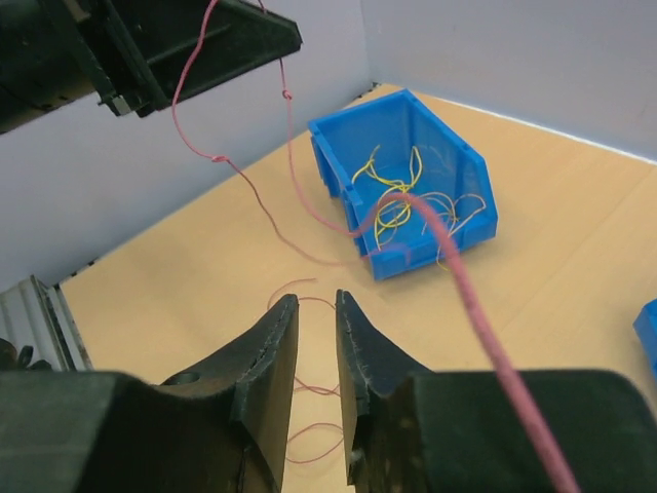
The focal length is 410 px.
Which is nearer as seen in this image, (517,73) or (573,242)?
(573,242)

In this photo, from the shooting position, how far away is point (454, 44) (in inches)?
26.41

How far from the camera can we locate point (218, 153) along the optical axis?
2.387 feet

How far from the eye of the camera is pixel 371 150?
1.974 feet

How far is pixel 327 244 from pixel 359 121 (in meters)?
0.180

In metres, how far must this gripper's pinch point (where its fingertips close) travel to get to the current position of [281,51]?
0.149

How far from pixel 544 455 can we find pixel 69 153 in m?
0.692

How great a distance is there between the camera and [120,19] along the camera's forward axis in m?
0.197

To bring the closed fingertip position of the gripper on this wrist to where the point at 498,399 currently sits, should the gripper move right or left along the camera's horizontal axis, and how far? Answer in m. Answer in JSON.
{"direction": "right", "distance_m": 0.019}

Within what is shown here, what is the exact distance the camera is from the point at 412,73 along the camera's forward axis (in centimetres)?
78.1

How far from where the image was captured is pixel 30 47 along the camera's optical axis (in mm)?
207

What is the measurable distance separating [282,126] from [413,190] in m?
0.335

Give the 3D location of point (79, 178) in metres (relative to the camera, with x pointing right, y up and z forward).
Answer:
(-0.377, 0.107, 0.603)

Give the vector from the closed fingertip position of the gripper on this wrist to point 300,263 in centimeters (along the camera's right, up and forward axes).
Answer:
(-3.5, 0.1, 38.8)

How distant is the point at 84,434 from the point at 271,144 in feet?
2.610

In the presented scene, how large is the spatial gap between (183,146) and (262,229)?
8.74 inches

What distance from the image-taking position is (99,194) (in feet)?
2.072

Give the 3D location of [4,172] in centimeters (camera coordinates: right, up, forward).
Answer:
(-44.1, 10.5, 54.2)

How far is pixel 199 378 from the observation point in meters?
0.073

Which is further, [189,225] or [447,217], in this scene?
[189,225]

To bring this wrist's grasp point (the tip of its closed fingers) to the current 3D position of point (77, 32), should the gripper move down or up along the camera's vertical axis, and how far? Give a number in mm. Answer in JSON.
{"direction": "up", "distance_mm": 123}

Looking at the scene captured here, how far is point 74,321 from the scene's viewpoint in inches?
21.74

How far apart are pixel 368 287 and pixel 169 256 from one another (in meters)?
0.306

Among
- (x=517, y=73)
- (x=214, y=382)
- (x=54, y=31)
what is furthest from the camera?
(x=517, y=73)

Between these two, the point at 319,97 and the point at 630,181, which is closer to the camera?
the point at 630,181

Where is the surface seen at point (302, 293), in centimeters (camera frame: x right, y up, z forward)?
(-3.5, -5.4, 50.1)

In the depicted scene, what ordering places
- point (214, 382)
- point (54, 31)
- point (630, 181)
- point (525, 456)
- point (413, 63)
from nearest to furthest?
point (525, 456)
point (214, 382)
point (54, 31)
point (630, 181)
point (413, 63)
